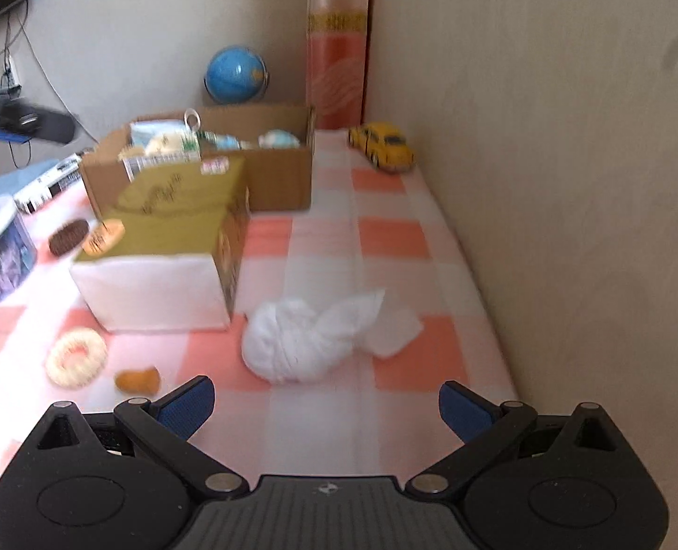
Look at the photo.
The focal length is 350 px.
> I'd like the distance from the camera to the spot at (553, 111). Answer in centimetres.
I'd say 15.4 cm.
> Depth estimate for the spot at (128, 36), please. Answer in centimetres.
Approximately 90.9 cm.
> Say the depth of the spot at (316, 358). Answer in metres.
Roughly 0.164 m.
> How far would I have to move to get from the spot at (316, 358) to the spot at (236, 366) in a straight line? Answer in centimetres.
About 5.3 cm apart.
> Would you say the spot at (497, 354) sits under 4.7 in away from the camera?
No
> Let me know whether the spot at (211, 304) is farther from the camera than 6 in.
Yes
